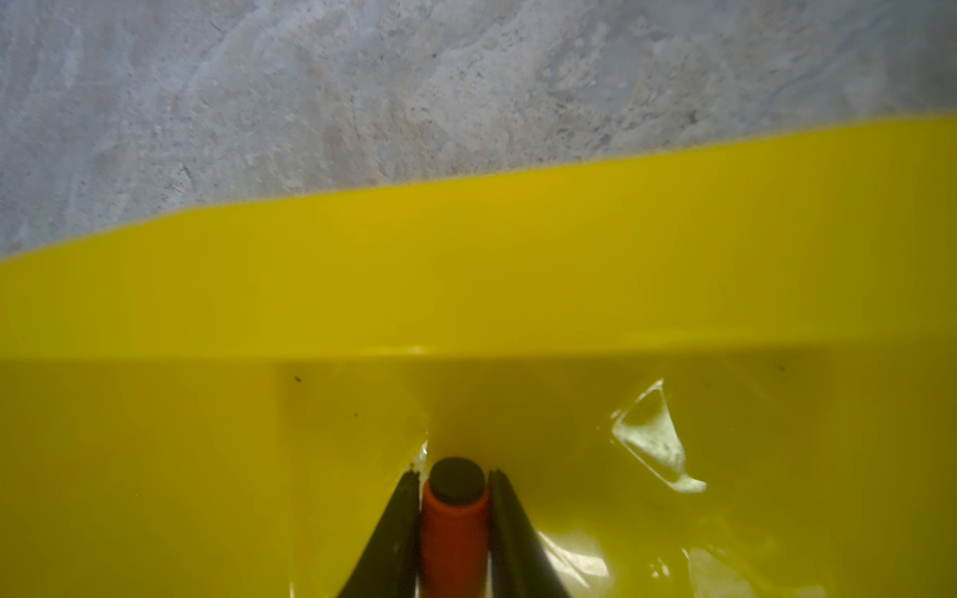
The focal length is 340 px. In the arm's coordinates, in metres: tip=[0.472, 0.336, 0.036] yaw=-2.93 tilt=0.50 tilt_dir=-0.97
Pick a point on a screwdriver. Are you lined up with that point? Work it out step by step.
Screwdriver: pixel (455, 522)
Where the gripper would land: (452, 488)
Error right in the image ≈ 0.005 m
Error up in the image ≈ 0.004 m
Image right, in the arm's axes = (cos(yaw), sin(yaw)) = (cos(-2.93), sin(-2.93)) = (-0.978, -0.210)
Image up, in the arm's axes = (-sin(yaw), cos(yaw)) = (0.210, -0.978)
Move = error right × image right + error up × image up = 0.005 × (-0.978, -0.210) + 0.004 × (0.210, -0.978) = (-0.004, -0.005) m
Target = tip + move = (0.472, 0.336) + (-0.004, -0.005) = (0.468, 0.331) m
Distance to move = √((-0.004)² + (-0.005)²) = 0.006 m
Lined up (within 0.02 m)? 0.006 < 0.02, so yes
